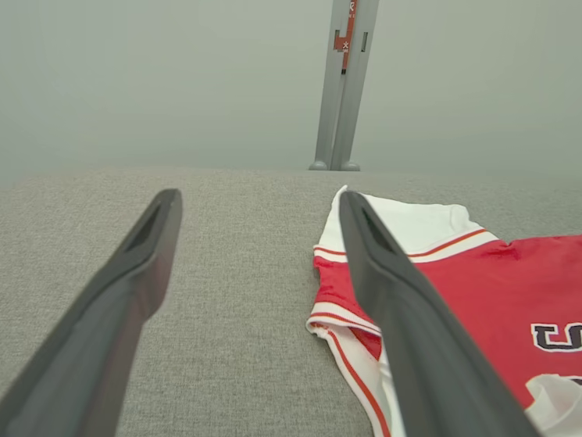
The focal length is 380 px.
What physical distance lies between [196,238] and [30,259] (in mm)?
140

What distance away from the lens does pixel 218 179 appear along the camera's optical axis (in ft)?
1.439

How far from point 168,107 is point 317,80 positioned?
29.2cm

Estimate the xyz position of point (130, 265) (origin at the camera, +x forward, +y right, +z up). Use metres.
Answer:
(0.076, -0.033, -0.010)

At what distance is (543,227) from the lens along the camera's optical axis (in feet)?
1.313

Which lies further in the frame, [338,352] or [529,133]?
[529,133]

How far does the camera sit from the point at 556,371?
0.843 feet

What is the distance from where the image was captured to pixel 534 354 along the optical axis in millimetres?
265

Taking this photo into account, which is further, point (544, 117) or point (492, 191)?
point (544, 117)

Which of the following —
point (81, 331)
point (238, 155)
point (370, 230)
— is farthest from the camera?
point (238, 155)

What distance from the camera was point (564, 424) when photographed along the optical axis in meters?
0.214

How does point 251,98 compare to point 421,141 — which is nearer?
point 251,98

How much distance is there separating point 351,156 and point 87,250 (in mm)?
611

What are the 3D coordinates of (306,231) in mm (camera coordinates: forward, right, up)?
(355, 14, -12)

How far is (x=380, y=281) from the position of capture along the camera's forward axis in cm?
8.4

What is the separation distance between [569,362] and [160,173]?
40.7cm

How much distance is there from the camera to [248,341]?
0.252 metres

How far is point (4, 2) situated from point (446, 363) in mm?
809

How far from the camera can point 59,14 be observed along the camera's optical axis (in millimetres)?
580

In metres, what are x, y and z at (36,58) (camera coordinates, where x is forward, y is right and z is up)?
(0.612, -0.460, 0.289)

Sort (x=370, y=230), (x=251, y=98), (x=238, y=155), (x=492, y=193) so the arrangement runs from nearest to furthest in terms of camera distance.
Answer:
(x=370, y=230) < (x=492, y=193) < (x=251, y=98) < (x=238, y=155)

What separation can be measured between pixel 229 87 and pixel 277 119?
0.116 meters

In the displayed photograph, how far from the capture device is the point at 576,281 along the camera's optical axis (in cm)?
32.2
